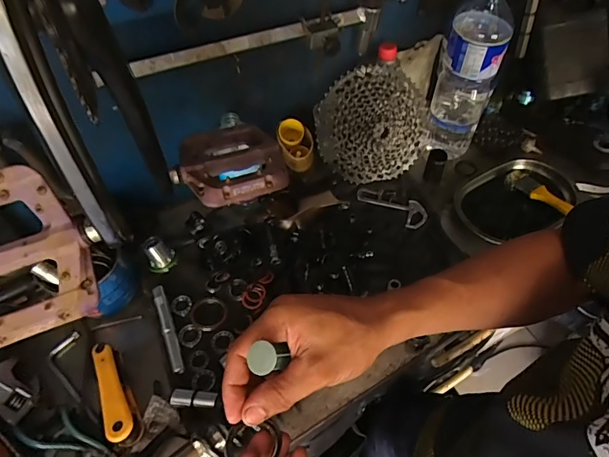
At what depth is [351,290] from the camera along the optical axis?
23.95 inches

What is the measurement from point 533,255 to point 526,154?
1.604 ft

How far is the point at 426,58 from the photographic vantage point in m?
0.797

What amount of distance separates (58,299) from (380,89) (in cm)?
55.9

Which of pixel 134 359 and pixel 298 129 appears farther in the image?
pixel 298 129

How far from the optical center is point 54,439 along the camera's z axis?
50.5 cm

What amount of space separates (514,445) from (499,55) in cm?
53.6

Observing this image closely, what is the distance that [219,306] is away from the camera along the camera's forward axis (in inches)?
24.64

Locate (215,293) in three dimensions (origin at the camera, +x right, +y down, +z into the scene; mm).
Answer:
(-129, 96, 640)

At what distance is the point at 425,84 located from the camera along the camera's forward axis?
83.4 centimetres

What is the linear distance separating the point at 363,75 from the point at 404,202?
0.220 m

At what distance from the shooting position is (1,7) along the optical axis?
0.208 metres

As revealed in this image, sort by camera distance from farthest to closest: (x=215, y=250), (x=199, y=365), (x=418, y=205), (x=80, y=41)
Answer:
1. (x=418, y=205)
2. (x=215, y=250)
3. (x=199, y=365)
4. (x=80, y=41)

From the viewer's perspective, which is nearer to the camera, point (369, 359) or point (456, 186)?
point (369, 359)

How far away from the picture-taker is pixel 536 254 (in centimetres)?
38.0

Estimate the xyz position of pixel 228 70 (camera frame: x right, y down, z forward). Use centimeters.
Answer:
(-10.3, -21.7, 59.6)

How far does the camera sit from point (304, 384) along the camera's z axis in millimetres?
305

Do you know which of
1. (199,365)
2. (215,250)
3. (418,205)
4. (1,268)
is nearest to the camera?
(1,268)

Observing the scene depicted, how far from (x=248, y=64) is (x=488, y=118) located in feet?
1.652

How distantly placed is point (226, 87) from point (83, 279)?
15.46 inches

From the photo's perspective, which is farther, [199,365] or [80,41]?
[199,365]

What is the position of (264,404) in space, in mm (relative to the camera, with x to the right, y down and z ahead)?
(-28, 128, 312)

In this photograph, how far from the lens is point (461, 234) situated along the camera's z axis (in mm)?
672
